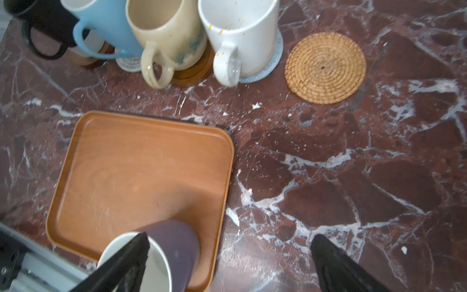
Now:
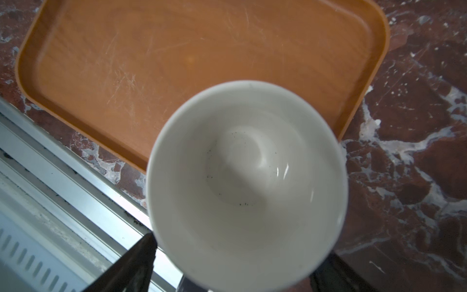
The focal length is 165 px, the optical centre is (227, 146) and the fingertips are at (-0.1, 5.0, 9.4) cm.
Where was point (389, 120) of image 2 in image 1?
[256, 187]
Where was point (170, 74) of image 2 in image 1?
[127, 201]
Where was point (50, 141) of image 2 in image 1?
[67, 264]
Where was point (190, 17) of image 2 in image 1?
[132, 164]
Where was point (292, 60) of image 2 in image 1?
[190, 170]
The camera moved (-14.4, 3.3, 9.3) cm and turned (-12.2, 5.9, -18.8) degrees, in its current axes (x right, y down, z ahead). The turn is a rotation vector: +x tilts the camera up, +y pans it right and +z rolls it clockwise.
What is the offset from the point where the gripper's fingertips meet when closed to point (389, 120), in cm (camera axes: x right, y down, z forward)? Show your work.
In image 1: (256, 187)
Lens distortion: small
Corrected for the turn = (256, 187) rotated by (12.2, -5.9, 18.8) degrees = (230, 156)
Shift in x = 230 − 389 = -159 px
Pixels from centre = 230 − 227 = 3 px
Depth = (focal length × move right − pixels from centre × move ahead) ÷ shift = (165 × (-14.4) − 3 × 9.3) ÷ (-159) = (-2376 − 27.9) ÷ (-159) = -2403.9 ÷ (-159) = 15.1 cm
Right of the camera = (x − centre x) × depth ÷ focal length = (389 − 227) × 15.1 ÷ 165 = 14.8 cm
Down from the camera = (y − centre y) × depth ÷ focal length = (120 − 146) × 15.1 ÷ 165 = -2.4 cm
From the fingertips = (right, down, depth) − fingertips = (14.8, -2.4, 15.1) − (-0.1, 5.0, 9.4) = (14.9, -7.4, 5.7) cm
Would closing now pinch that exact spot? no
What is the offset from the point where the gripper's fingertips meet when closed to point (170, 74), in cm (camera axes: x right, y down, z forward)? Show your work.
In image 1: (127, 201)
Lens distortion: small
Corrected for the turn = (127, 201) rotated by (12.2, -5.9, 18.8) degrees = (98, 128)
Shift in x = 98 − 170 = -72 px
Pixels from centre = 98 − 227 = -129 px
Depth = (focal length × move right − pixels from centre × move ahead) ÷ shift = (165 × (-14.4) − (-129) × 9.3) ÷ (-72) = (-2376 − (-1199.7)) ÷ (-72) = -1176.3 ÷ (-72) = 16.3 cm
Right of the camera ≈ -5.6 cm
Down from the camera ≈ -6.7 cm
From the fingertips = (right, down, depth) − fingertips = (-5.6, -6.7, 16.3) − (-0.1, 5.0, 9.4) = (-5.5, -11.7, 6.9) cm
Would closing now pinch that exact spot? no
